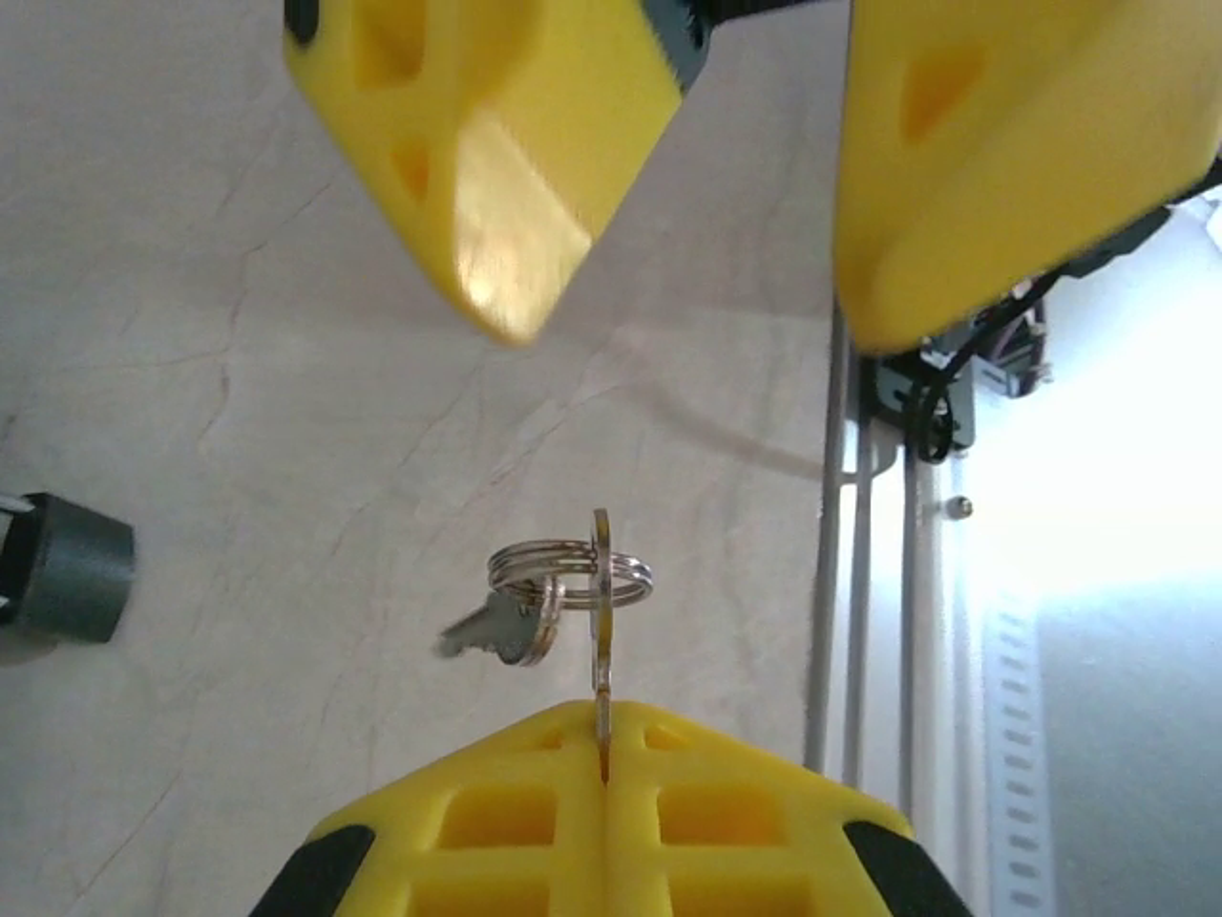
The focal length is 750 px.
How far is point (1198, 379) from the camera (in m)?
0.56
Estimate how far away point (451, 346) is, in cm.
27.1
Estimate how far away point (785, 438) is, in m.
0.34
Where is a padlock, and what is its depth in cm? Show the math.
Location: (65, 554)
Opposite edges: (67, 501), (67, 637)
Size in pixels = 637 - 501 = 136 px
Physical size ≈ 3.3 cm
Depth = focal length × physical size / size in pixels = 750 × 3.3 / 136 = 18.2 cm
